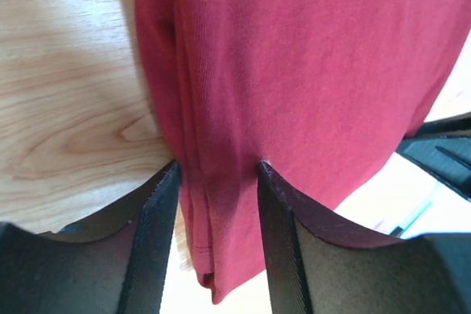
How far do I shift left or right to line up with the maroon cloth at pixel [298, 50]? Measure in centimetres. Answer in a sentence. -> Measured left/right from the fingertips, the maroon cloth at pixel [298, 50] sits 3.9 cm to the right.
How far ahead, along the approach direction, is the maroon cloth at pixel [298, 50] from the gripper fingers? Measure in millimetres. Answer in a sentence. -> Looking down the gripper's axis, the fingertips are behind the maroon cloth at pixel [298, 50] by 46 mm.
